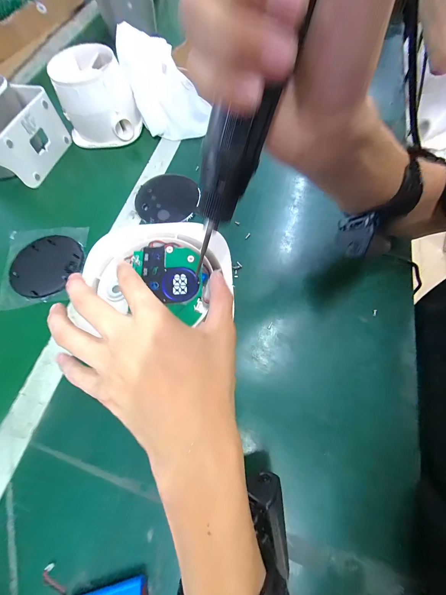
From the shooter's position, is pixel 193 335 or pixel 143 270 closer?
pixel 193 335

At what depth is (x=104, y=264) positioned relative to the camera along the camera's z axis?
23.4cm

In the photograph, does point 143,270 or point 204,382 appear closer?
point 204,382

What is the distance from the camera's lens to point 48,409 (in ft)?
0.881

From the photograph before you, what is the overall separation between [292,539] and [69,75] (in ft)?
2.311

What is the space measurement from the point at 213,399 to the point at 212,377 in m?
0.013

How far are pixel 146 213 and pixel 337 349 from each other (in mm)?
331

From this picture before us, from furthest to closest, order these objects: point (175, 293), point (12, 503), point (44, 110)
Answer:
point (44, 110), point (12, 503), point (175, 293)

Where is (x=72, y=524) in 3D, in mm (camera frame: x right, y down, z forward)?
(-146, 221, 230)

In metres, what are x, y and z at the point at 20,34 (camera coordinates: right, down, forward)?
(-0.489, -0.634, 0.571)

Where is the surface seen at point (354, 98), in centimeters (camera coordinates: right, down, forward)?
(6.6, -9.9, 11.8)

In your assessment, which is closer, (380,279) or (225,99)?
(225,99)

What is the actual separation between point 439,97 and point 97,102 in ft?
2.088

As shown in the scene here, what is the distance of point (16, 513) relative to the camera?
23.2 centimetres

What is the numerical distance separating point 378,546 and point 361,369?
15.3 centimetres

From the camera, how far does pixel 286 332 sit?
0.293 metres

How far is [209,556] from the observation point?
0.403ft

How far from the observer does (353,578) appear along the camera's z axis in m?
0.207

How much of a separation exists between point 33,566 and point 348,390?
344 mm

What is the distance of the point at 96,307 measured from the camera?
165mm

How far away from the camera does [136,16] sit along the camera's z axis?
0.578m

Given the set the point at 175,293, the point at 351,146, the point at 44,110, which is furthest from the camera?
the point at 44,110

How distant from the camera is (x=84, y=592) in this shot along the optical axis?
205 mm
